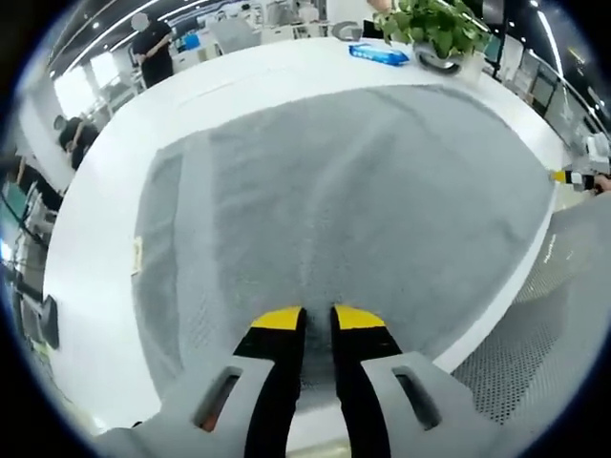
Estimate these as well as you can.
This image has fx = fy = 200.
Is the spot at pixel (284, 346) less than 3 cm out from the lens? no
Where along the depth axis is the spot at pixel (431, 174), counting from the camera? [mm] I'd say 179 mm.
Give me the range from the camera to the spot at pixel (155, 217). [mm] About 166 mm from the camera.
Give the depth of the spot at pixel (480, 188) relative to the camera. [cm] I'd say 17.0 cm.
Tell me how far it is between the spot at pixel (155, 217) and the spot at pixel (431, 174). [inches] Estimated: 11.5 in.
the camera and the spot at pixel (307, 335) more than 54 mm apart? yes
